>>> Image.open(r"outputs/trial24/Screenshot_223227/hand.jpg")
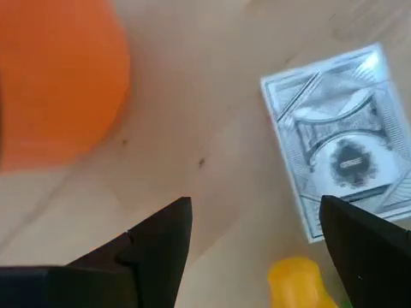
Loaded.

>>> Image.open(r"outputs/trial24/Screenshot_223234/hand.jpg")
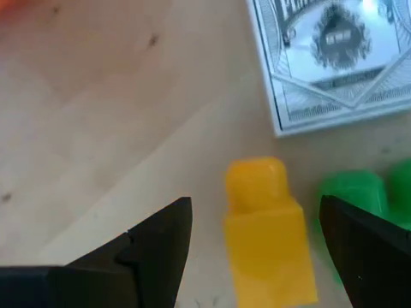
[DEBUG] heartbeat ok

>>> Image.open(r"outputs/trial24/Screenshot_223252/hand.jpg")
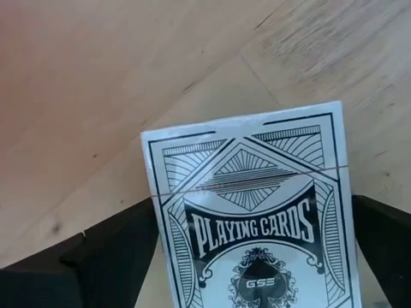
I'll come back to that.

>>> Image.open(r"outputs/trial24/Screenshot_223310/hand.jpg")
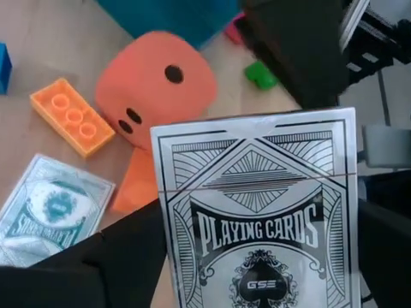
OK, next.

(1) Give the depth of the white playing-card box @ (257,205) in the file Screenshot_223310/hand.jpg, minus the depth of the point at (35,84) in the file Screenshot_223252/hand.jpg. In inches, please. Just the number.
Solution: -1.0
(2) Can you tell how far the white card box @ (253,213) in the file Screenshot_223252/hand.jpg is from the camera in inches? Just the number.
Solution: 3.5
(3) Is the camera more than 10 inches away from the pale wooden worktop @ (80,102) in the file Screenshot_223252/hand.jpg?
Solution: Nope.
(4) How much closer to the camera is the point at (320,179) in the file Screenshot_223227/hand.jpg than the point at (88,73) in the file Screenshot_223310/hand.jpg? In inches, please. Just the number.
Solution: 5.9
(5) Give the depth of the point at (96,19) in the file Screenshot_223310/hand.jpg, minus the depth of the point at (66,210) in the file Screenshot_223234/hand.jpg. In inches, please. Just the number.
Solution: 6.3
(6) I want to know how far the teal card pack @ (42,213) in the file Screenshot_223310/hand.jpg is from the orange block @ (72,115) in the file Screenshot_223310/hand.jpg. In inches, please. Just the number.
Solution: 3.3
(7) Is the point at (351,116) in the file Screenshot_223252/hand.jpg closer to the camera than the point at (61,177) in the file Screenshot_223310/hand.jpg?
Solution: Yep.
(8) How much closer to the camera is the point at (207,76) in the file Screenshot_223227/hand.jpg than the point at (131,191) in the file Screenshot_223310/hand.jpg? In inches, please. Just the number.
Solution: 2.0
